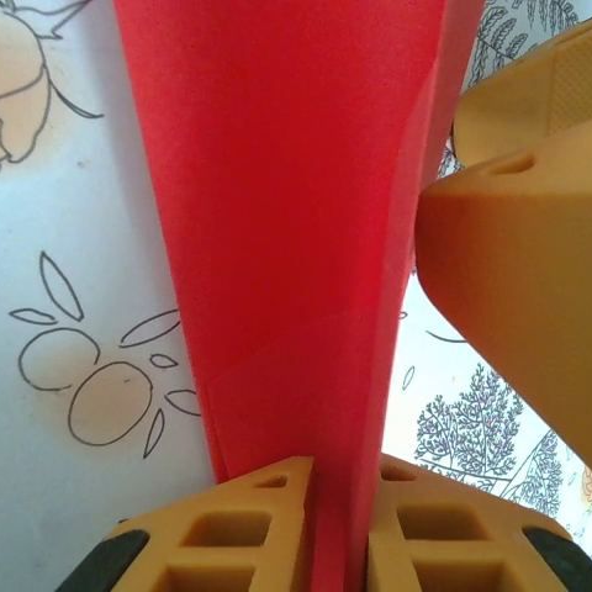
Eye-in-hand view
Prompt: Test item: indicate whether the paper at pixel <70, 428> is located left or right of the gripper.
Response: Left

